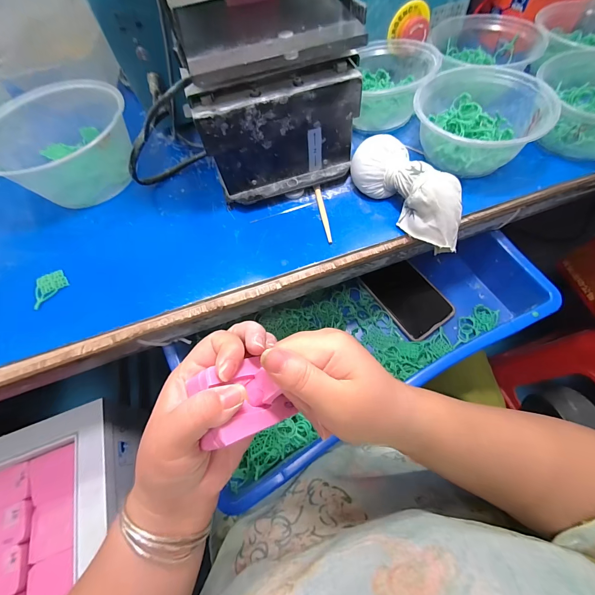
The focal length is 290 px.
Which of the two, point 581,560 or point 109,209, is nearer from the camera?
point 581,560

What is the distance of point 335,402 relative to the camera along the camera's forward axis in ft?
0.552

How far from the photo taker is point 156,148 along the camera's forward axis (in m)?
0.412

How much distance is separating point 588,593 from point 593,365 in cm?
56.1

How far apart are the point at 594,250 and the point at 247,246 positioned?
23.32 inches

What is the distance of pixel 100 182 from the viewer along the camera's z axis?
37.2 cm

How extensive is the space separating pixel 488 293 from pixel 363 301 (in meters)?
0.174

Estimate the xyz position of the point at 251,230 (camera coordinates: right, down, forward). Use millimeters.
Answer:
(-52, -76, 329)

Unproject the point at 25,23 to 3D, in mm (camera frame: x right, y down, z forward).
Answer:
(-513, -519, 552)

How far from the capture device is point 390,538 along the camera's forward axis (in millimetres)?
194

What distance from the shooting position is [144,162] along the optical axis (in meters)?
0.400

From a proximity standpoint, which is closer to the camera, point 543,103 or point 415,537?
point 415,537

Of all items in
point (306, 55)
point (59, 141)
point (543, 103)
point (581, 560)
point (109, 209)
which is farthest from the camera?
point (59, 141)

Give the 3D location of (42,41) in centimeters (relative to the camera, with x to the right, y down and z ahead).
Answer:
(-50.1, -50.6, 57.5)

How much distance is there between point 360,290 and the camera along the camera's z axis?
426 millimetres

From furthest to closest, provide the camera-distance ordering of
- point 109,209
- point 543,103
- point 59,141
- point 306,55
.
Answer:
point 59,141 → point 109,209 → point 543,103 → point 306,55

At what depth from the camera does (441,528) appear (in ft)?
0.612

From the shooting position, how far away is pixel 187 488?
18.6cm

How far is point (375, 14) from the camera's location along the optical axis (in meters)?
0.355

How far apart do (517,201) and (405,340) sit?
204 mm

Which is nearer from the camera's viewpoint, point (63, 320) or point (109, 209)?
point (63, 320)

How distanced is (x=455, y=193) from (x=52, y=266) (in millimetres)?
431

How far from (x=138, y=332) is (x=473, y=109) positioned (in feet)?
1.462
